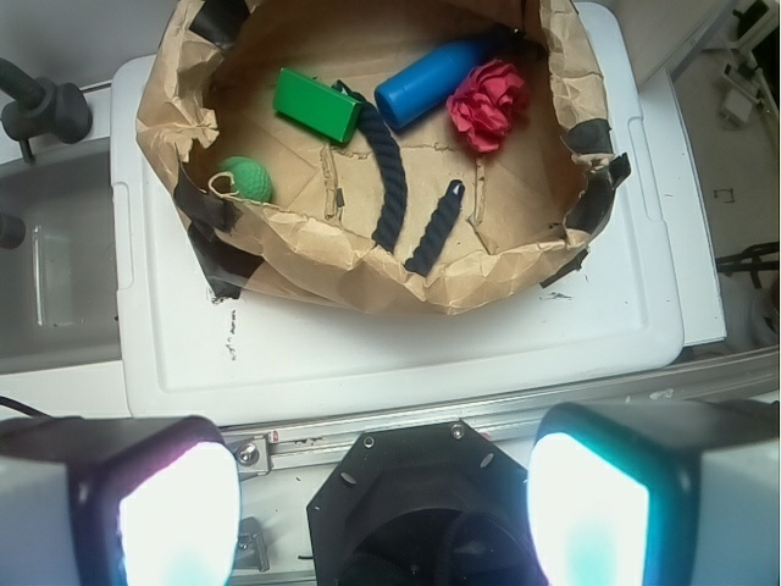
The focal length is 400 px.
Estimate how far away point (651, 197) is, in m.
0.308
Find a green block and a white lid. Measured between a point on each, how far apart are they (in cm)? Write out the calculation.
Green block: at (317, 104), depth ≈ 28.9 cm
White lid: at (403, 343), depth ≈ 30.1 cm
Offset in the image plane ≈ 18.6 cm
Depth offset = 30.1 - 28.9 = 1.2 cm
Straight-line distance = √(offset in the image plane² + depth offset²) = √(18.6² + 1.2²) = 18.6 cm
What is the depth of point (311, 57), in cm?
30.6
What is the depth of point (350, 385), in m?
0.299
